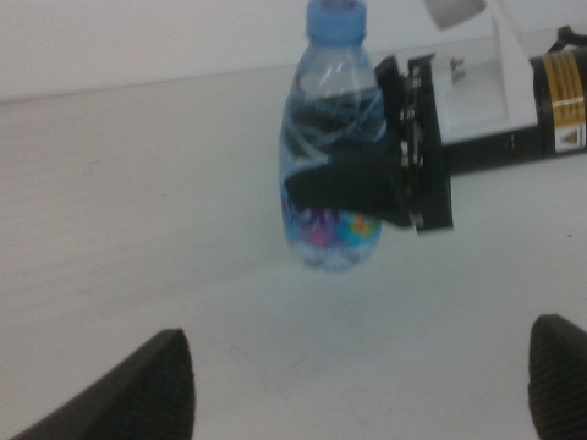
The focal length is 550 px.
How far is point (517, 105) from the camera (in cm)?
27.5
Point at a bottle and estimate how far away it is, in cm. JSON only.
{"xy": [333, 114], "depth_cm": 27.4}
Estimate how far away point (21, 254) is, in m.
0.405
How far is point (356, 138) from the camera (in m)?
0.272
